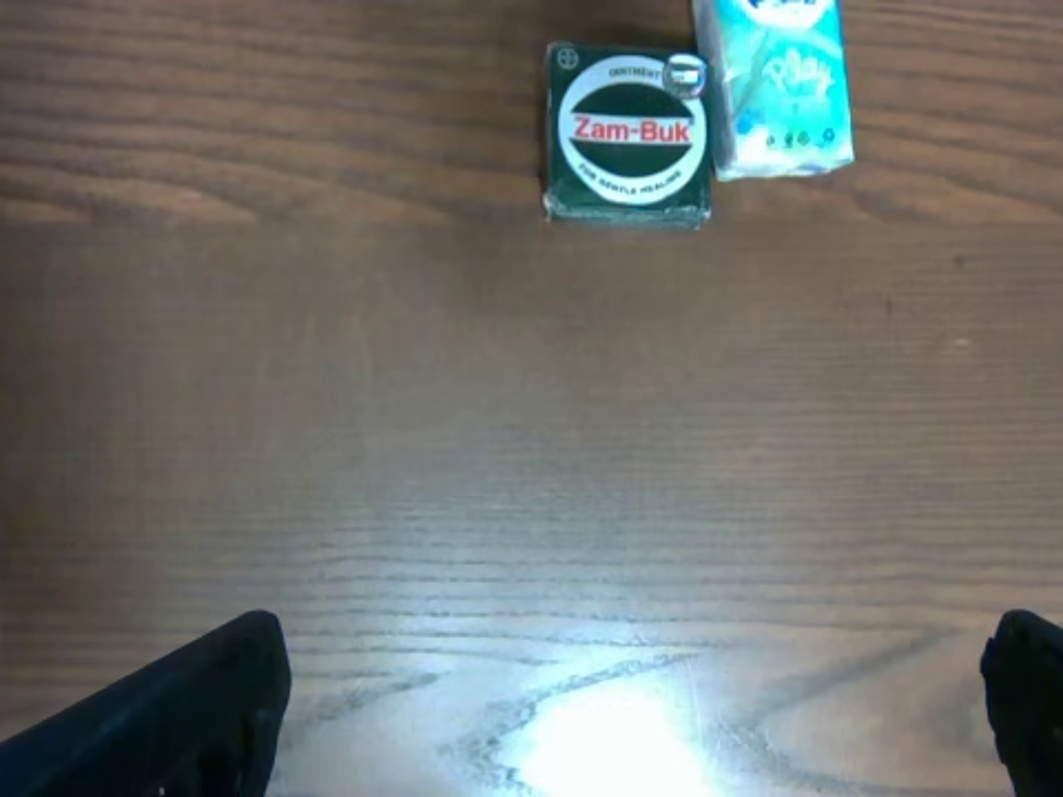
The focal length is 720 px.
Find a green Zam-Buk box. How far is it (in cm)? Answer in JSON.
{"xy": [630, 142], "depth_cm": 27.0}
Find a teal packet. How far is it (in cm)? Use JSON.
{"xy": [771, 40], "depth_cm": 26.7}
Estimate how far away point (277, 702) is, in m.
0.095
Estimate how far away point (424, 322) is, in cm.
28.6
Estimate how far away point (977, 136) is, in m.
0.312
